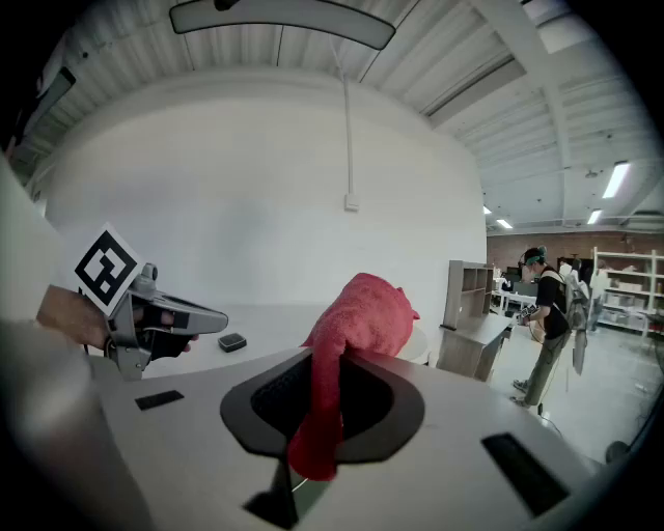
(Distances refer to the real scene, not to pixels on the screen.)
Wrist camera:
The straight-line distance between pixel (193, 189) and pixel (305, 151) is 63.0 centimeters.
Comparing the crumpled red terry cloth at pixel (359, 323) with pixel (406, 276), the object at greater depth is pixel (406, 276).
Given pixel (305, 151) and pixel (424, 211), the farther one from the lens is pixel (424, 211).
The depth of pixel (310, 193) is 78.8 centimeters.
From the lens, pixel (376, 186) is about 90.1 centimeters away.
